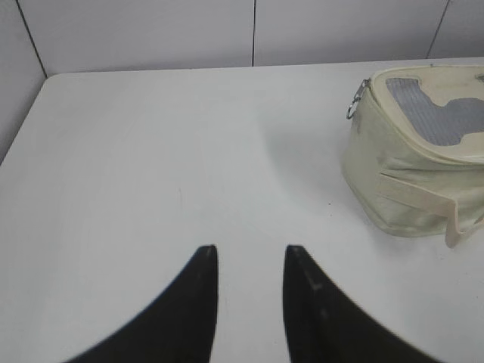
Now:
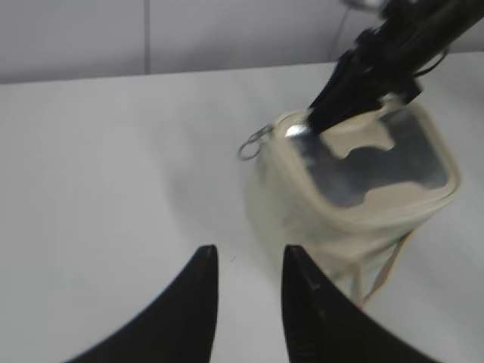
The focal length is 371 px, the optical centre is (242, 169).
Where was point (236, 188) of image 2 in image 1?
[331, 154]
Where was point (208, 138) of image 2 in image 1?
[306, 114]
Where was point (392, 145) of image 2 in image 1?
out of view
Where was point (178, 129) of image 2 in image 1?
[279, 106]
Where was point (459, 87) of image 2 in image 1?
out of view
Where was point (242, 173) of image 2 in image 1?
[337, 142]
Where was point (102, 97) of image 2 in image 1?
[216, 81]
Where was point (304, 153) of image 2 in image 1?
[401, 101]
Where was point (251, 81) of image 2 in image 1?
[350, 69]
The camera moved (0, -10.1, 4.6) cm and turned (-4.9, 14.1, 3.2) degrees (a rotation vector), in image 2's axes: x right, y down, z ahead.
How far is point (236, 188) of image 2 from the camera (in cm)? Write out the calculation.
In image 1: (331, 154)
Lens distortion: small
Corrected for the turn = (331, 154) rotated by (4.9, -14.1, -3.2) degrees = (237, 120)
Disparity in y = 120 - 188 = -68 px
Pixels from centre = 120 - 169 = -49 px
Depth = (focal length * move down - pixels from centre * move ahead) / disparity = (371 * (-10.1) - (-49) * 4.6) / (-68) = (-3747.1 - (-225.4)) / (-68) = -3521.7 / (-68) = 51.8 cm
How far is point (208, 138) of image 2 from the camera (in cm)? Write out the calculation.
In image 1: (306, 114)
Lens distortion: small
Corrected for the turn = (306, 114) rotated by (4.9, -14.1, -3.2) degrees = (210, 81)
Disparity in y = 81 - 138 = -57 px
Pixels from centre = 81 - 169 = -88 px
Depth = (focal length * move down - pixels from centre * move ahead) / disparity = (371 * (-10.1) - (-88) * 4.6) / (-57) = (-3747.1 - (-404.8)) / (-57) = -3342.3 / (-57) = 58.6 cm
